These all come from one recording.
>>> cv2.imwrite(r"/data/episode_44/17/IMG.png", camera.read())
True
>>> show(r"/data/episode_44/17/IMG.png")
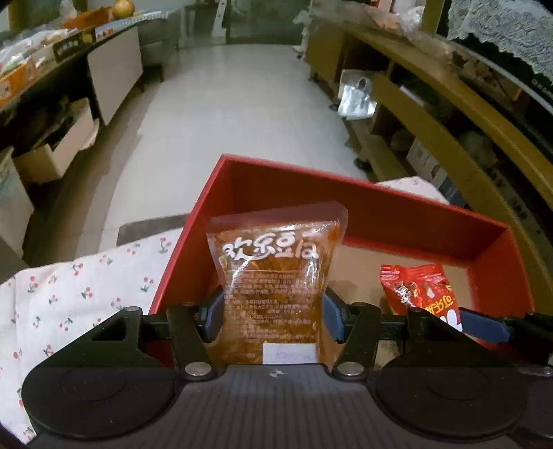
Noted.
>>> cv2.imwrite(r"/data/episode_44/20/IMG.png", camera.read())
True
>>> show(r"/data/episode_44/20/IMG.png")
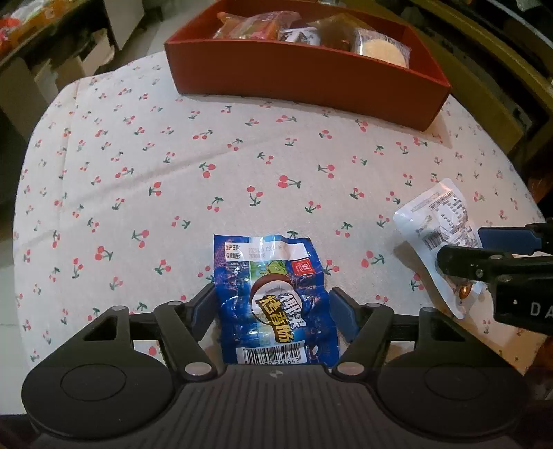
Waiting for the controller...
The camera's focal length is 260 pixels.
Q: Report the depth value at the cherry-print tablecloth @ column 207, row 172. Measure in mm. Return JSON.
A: {"value_mm": 200}
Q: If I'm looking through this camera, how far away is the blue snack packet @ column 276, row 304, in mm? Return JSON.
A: {"value_mm": 141}
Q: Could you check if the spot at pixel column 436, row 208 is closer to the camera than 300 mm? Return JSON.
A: {"value": true}
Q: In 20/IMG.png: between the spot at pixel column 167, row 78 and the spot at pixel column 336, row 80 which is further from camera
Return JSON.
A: {"value": "spot at pixel column 167, row 78"}
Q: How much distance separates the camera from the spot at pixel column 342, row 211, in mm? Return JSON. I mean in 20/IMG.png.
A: {"value_mm": 190}
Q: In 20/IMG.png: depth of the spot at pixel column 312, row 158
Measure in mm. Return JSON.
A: {"value_mm": 210}
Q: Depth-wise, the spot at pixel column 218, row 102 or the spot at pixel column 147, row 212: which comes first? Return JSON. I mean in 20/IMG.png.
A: {"value": "spot at pixel column 147, row 212"}
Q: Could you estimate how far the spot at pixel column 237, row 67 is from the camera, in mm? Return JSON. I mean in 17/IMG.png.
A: {"value_mm": 1308}
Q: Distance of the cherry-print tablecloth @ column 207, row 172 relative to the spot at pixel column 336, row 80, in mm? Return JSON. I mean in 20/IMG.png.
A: {"value_mm": 146}
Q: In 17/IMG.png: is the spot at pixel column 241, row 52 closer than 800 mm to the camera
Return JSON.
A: {"value": false}
